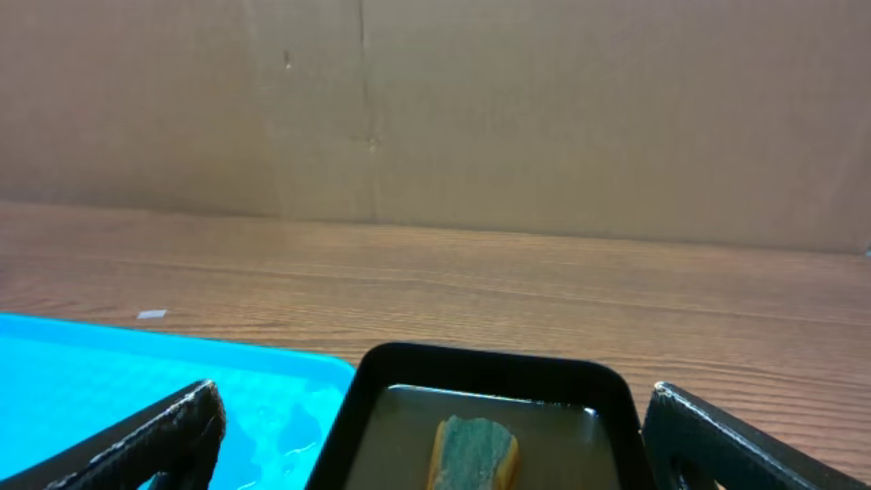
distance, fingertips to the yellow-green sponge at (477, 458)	20.0 cm.
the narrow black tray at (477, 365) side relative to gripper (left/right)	Right.
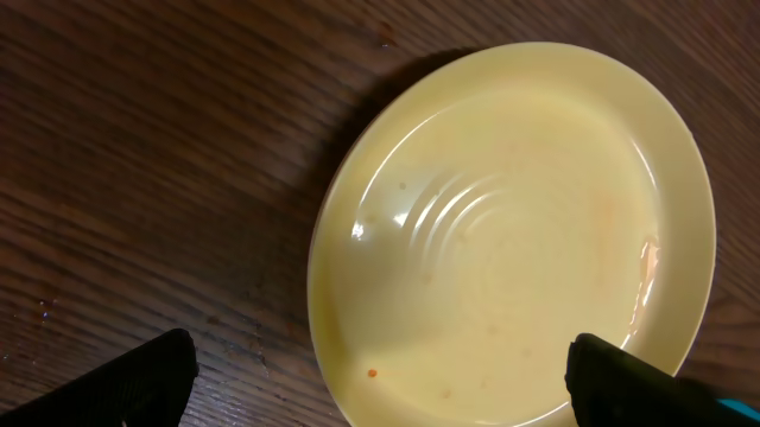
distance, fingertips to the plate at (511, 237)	10.1 cm.
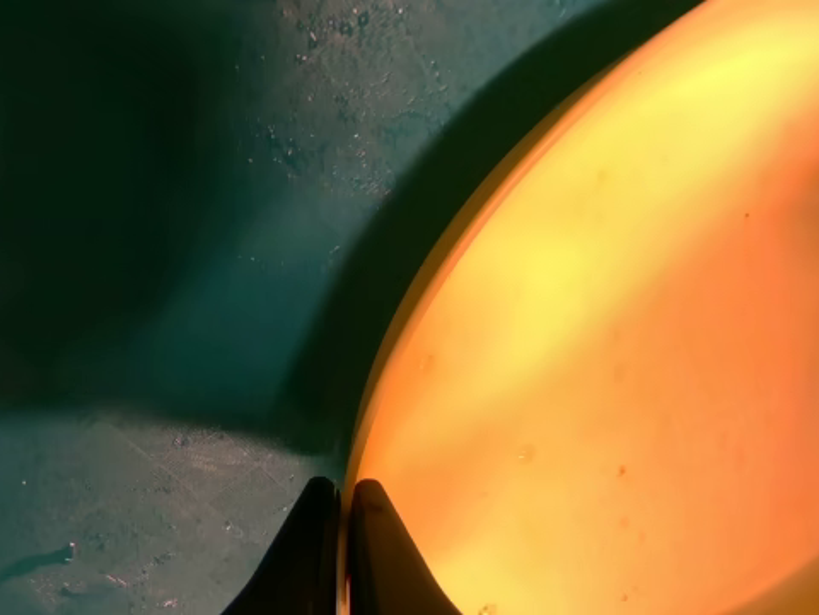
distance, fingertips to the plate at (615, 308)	6.4 cm.
